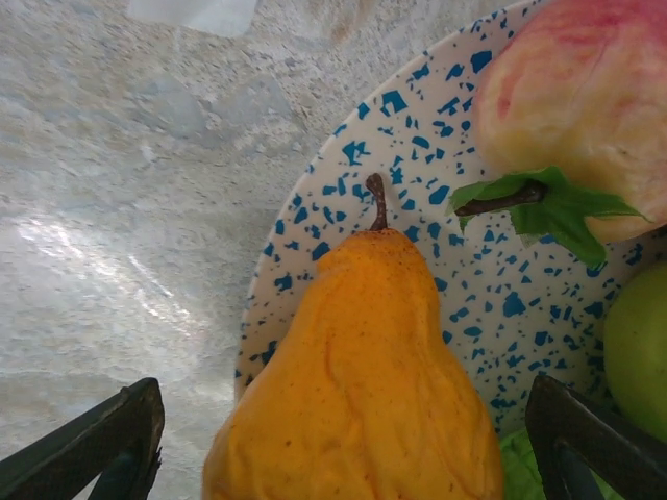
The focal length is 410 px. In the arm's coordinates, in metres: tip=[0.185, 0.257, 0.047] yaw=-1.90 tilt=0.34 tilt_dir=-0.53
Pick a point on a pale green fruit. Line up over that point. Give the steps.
Pale green fruit: at (636, 323)
Where the gripper would land: (346, 399)
Error right in the picture ≈ 0.084 m
Error up in the picture ≈ 0.012 m
Picture right, in the arm's axes = (cos(yaw), sin(yaw)) = (cos(-1.90), sin(-1.90)) = (-0.323, -0.946)
Picture up, in the arm's axes = (-sin(yaw), cos(yaw)) = (0.946, -0.323)
Move = error right × picture right + error up × picture up = 0.084 × (-0.323, -0.946) + 0.012 × (0.946, -0.323) = (-0.016, -0.083) m
Target = tip + move = (0.185, 0.257) + (-0.016, -0.083) = (0.169, 0.174) m
Length of the move = √((-0.016)² + (-0.083)²) = 0.085 m
Lined up before the move (within 0.02 m)? 0.085 ≥ 0.02, so no
